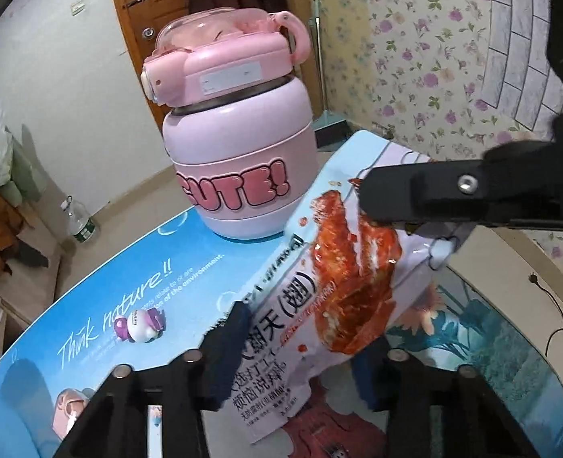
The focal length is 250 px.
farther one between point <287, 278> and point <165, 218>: Point <165, 218>
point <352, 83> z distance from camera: 1.117 metres
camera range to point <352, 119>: 1.291 metres
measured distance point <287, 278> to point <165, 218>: 1.221 metres
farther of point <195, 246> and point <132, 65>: Point <132, 65>
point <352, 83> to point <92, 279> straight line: 1.357 metres
